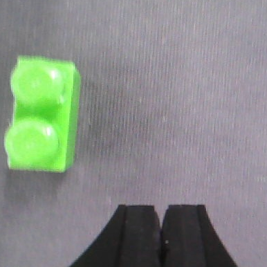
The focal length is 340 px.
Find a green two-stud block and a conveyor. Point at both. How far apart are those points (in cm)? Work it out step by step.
Green two-stud block: at (42, 115), depth ≈ 19.5 cm
Conveyor: at (253, 83), depth ≈ 24.3 cm
Difference across the image ≈ 13.6 cm
Depth difference = 24.3 − 19.5 = 4.8 cm
Straight-line distance = √(difference across the image² + depth difference²) = √(13.6² + 4.8²) = 14.4 cm
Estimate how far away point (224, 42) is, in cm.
24.2
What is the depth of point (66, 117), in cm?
20.0
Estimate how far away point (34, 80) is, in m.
0.18
